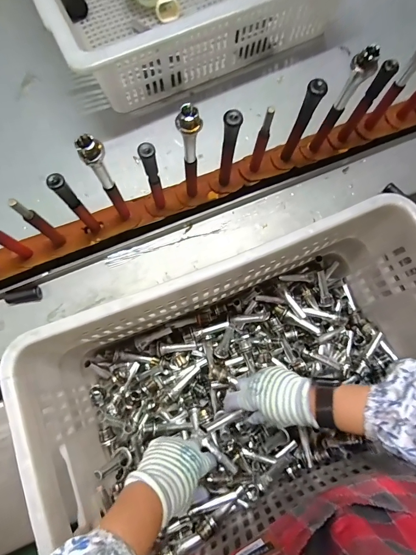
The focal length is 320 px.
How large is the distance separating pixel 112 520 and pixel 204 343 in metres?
0.282

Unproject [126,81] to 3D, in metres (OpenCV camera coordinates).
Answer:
(-0.127, -0.304, 0.503)

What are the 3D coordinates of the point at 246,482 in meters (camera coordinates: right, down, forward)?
(0.057, 0.305, 0.481)

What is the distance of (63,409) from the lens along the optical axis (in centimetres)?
43.7

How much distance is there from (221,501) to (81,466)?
0.646 feet

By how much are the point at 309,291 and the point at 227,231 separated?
20.4cm

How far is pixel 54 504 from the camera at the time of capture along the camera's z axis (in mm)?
340

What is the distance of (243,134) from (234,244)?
0.660 ft

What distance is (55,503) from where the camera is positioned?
342 mm

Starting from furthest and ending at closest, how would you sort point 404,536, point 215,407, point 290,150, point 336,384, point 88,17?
1. point 88,17
2. point 215,407
3. point 290,150
4. point 336,384
5. point 404,536

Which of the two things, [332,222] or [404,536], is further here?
[332,222]

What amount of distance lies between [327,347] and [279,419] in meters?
0.190

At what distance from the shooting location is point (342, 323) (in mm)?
577

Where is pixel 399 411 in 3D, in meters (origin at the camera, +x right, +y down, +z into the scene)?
(0.206, 0.143, 0.347)

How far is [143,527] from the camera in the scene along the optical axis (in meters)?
0.385

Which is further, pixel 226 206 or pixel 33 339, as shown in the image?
pixel 226 206

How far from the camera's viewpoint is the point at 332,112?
0.450 metres

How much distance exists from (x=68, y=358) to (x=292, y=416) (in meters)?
0.343

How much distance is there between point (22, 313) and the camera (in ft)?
1.570

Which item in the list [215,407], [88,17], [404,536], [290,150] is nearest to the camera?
[404,536]

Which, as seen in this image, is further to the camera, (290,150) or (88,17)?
(88,17)

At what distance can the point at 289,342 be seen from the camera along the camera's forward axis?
1.941 ft

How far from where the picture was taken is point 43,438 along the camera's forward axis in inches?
14.25
